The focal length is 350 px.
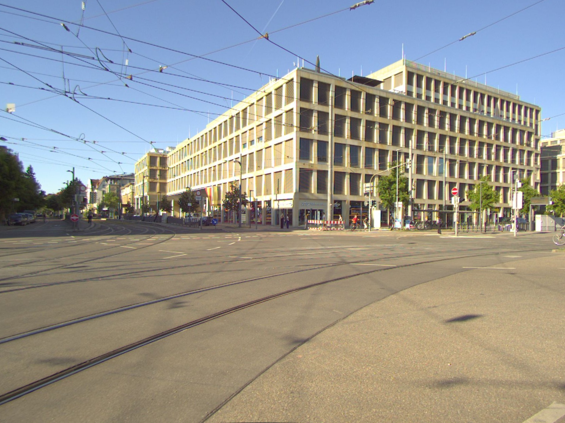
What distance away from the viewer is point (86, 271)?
7.99m

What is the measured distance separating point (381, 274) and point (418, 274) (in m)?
0.87

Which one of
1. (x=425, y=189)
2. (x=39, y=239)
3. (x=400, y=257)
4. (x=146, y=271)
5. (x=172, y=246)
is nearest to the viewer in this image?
(x=146, y=271)

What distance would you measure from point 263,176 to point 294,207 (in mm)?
9350

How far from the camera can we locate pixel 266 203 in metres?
50.4

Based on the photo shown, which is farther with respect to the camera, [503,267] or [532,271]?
[503,267]

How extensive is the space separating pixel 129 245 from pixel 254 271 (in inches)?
320

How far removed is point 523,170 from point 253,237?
73268 mm

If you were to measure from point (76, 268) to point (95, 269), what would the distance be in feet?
1.99

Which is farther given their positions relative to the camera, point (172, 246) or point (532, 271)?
point (172, 246)

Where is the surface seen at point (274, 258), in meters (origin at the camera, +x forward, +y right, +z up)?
(10.94, -0.26, -1.43)

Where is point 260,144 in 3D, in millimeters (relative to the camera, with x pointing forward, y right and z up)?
(51458, -3353, 9533)

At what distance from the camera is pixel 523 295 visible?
6.75 m

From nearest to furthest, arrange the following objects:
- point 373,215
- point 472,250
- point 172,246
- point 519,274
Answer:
1. point 519,274
2. point 172,246
3. point 472,250
4. point 373,215

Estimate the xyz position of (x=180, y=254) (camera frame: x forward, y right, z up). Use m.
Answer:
(11.56, -3.45, -1.40)

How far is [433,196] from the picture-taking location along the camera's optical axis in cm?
5792

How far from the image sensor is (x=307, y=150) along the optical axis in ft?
148

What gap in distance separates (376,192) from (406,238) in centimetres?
3003

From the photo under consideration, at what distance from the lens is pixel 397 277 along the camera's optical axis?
812cm

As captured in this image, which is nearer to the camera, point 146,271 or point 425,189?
point 146,271

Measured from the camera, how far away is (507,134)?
69.4 metres

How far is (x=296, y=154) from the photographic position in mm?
43969

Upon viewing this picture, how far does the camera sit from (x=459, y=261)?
37.6ft
